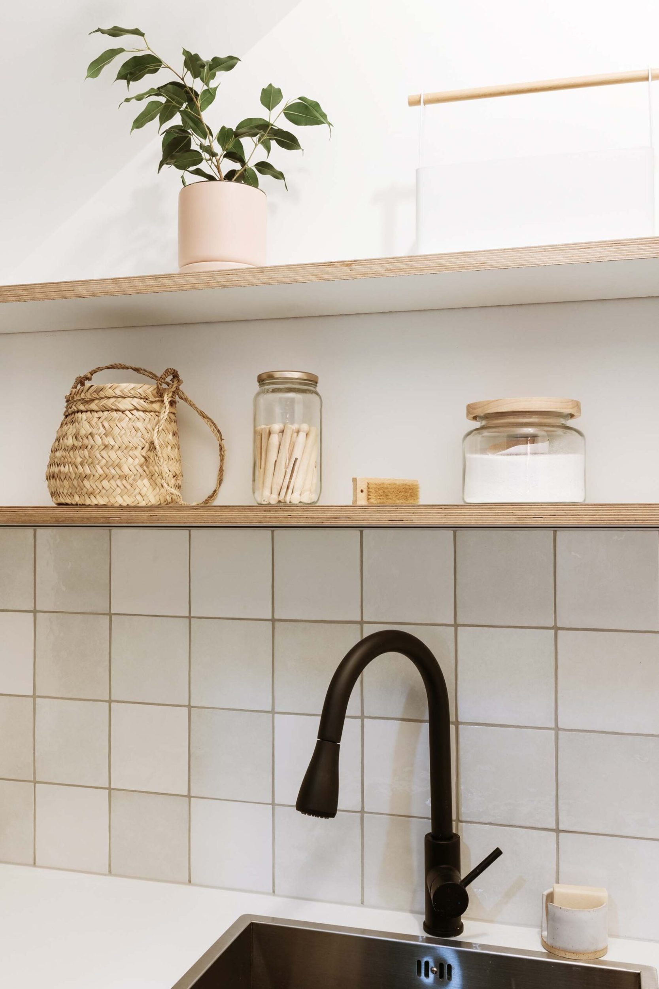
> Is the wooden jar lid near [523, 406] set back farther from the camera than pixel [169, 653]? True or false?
False.
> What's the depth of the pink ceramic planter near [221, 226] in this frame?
5.0 feet from the camera.
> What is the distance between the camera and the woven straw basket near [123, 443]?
I'd say 5.0 feet.
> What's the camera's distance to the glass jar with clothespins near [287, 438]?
Roughly 4.9 feet from the viewpoint.
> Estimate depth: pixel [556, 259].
It's roughly 4.5 feet from the lens.
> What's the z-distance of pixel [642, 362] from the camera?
I'd estimate 5.0 feet.
